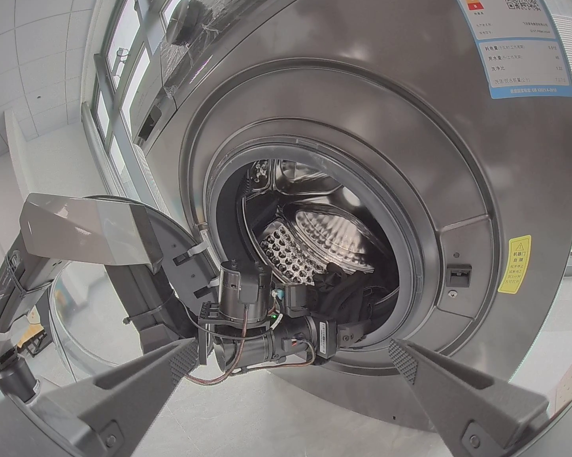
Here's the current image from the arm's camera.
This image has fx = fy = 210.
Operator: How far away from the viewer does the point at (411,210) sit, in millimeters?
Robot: Around 156 millimeters.
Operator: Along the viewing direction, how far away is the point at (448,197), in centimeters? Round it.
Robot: Around 13 centimeters.
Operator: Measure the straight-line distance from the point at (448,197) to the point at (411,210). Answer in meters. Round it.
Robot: Around 0.03 meters.
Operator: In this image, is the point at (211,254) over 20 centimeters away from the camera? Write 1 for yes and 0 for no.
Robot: 1
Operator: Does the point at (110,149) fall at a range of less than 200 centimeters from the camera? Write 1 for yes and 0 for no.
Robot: 0
